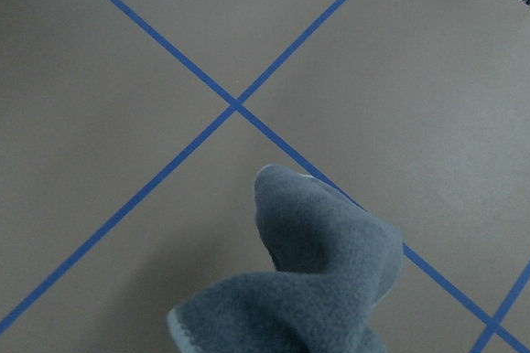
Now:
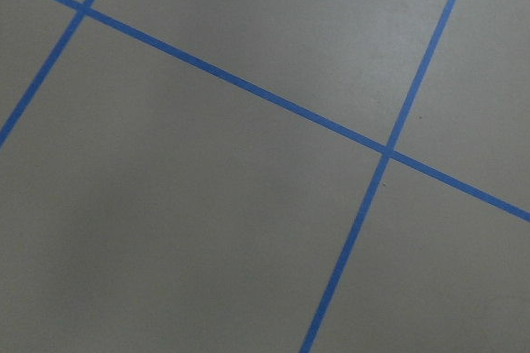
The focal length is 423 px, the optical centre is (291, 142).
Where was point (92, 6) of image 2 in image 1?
[243, 104]
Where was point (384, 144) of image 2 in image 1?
[491, 315]
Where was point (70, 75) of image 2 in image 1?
[207, 160]
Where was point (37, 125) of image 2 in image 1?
[166, 199]
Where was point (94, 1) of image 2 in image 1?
[246, 99]
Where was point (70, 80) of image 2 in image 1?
[207, 165]
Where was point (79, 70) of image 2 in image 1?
[216, 158]
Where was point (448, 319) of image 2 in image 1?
out of view
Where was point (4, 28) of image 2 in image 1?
[165, 105]
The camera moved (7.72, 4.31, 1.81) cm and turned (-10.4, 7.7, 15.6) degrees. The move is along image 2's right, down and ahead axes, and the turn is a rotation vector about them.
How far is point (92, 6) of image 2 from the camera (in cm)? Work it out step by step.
In image 1: (243, 104)
Lens distortion: small
With the camera's turn undone = (243, 104) rotated by (10.4, -7.7, -15.6) degrees = (162, 47)
Shift in x = 162 - 92 = 70 px
Pixels from centre = 162 - 291 = -129 px
Depth = (focal length * move right - pixels from centre * move ahead) / shift = (423 * 7.72 - (-129) * 1.81) / 70 = (3265.56 - (-233.49)) / 70 = 3499.05 / 70 = 50.0 cm
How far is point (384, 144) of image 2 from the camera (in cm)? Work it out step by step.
In image 1: (491, 315)
Lens distortion: small
With the camera's turn undone = (491, 315) rotated by (10.4, -7.7, -15.6) degrees = (444, 179)
Shift in x = 444 - 384 = 60 px
Pixels from centre = 444 - 291 = 153 px
Depth = (focal length * move right - pixels from centre * move ahead) / shift = (423 * 7.72 - 153 * 1.81) / 60 = (3265.56 - 276.93) / 60 = 2988.63 / 60 = 49.8 cm
